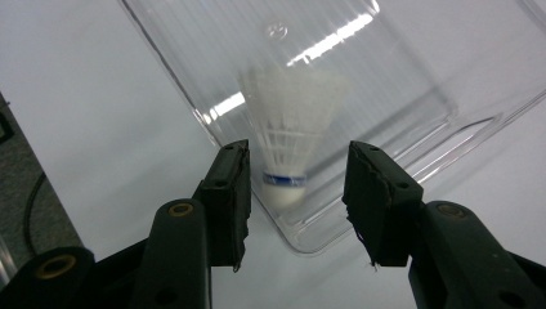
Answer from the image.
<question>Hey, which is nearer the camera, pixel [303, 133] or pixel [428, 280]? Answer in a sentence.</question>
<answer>Pixel [428, 280] is closest.</answer>
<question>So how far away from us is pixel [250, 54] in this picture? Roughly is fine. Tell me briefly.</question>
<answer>20 cm.</answer>
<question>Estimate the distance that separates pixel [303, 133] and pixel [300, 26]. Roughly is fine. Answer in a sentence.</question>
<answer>My estimate is 8 cm.</answer>
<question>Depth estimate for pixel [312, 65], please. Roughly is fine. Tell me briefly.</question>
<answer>Approximately 20 cm.</answer>
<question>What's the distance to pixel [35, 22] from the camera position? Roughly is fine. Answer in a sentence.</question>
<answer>Its depth is about 20 cm.</answer>
